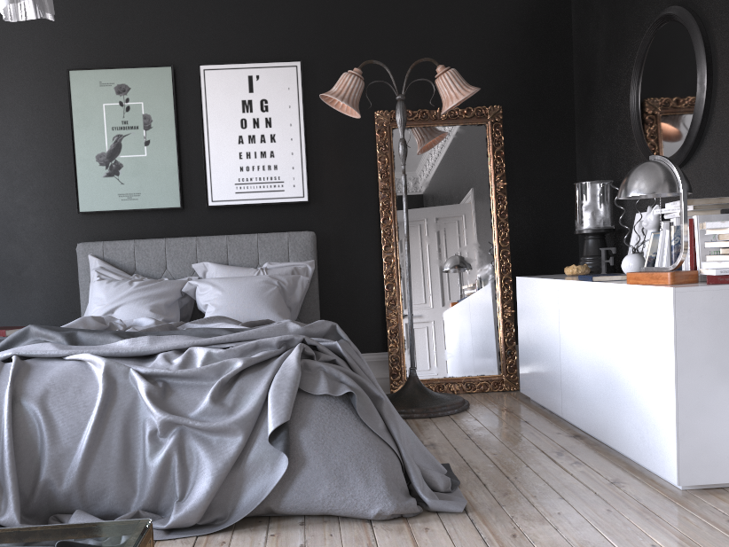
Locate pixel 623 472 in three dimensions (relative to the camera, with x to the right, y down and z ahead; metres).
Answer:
(1.23, 0.94, 3.71)

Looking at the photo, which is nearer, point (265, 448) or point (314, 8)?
point (265, 448)

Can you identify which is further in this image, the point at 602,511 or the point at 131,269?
the point at 131,269

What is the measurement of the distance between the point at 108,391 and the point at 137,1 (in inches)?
147

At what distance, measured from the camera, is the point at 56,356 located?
3.62 metres

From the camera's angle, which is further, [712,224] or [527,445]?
[527,445]

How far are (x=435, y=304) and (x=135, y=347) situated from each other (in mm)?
2805

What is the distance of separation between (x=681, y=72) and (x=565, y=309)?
146 cm

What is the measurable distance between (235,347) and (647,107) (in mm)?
3006

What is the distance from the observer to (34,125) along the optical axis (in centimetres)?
593

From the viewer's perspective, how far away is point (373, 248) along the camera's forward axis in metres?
6.14

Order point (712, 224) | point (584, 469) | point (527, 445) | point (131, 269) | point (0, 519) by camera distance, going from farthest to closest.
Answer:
point (131, 269)
point (527, 445)
point (584, 469)
point (712, 224)
point (0, 519)

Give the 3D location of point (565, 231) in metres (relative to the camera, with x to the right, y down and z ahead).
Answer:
(1.58, -0.32, 6.26)

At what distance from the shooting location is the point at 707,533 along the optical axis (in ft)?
9.45

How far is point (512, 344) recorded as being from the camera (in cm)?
605

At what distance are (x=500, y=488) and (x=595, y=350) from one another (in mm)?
1057

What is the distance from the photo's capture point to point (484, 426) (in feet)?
15.8

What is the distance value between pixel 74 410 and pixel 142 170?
3018 mm

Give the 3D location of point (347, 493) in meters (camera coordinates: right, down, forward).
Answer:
(-0.07, 0.89, 3.15)

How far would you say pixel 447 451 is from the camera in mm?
4246

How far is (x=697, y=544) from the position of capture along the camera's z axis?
9.09ft

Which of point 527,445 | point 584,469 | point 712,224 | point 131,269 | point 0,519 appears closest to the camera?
point 0,519

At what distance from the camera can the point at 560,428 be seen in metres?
4.69
